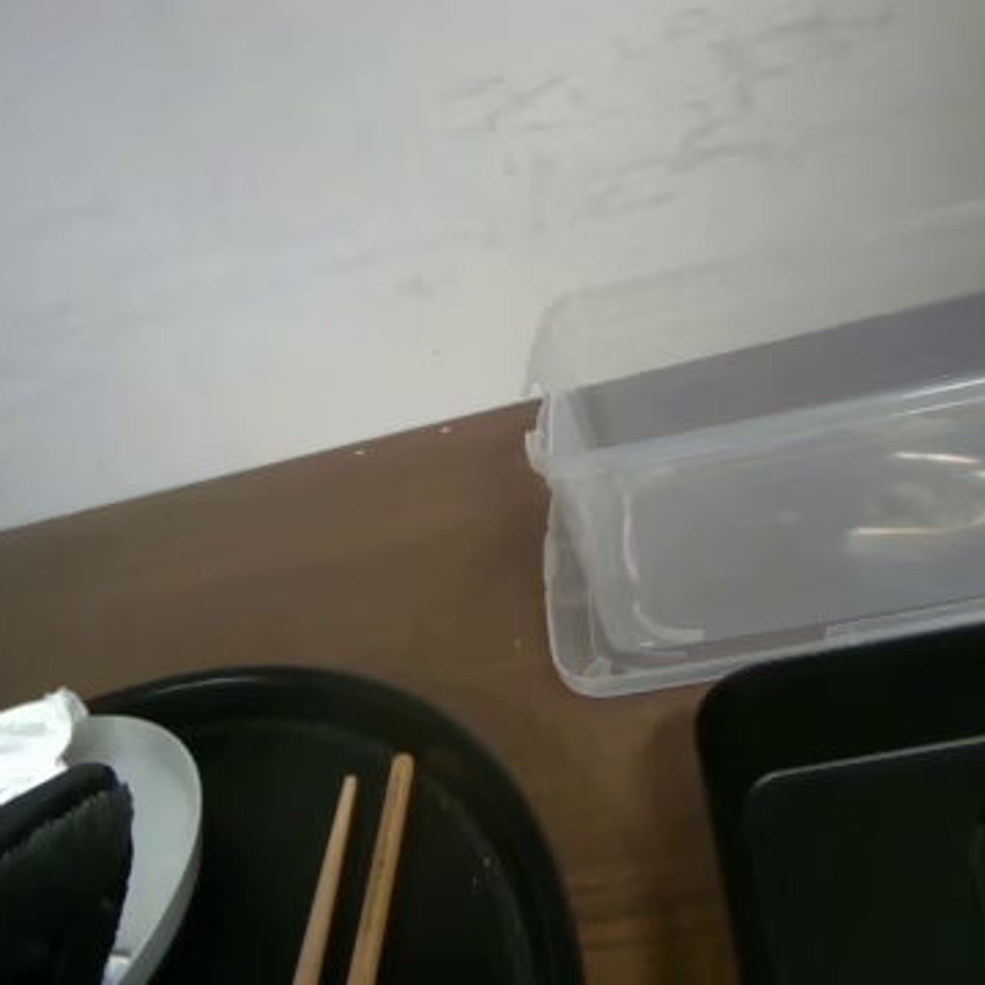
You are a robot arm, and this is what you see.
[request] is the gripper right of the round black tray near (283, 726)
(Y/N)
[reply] Y
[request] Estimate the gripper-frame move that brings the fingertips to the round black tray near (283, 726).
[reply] left 0.114 m / down 0.179 m / forward 0.231 m
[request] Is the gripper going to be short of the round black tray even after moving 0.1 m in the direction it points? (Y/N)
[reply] Y
